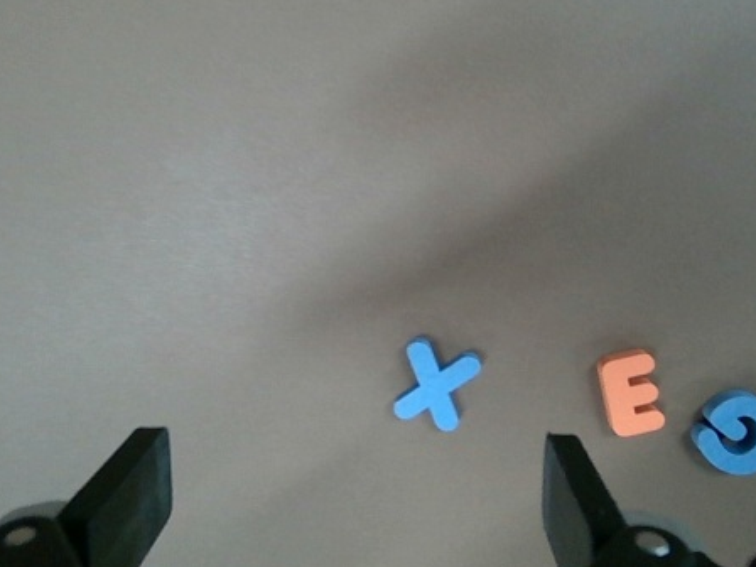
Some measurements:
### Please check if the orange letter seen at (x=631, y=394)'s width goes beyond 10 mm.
Yes

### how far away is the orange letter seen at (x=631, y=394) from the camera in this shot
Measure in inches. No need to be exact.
10 in

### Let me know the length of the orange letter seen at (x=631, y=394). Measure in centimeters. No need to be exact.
3 cm

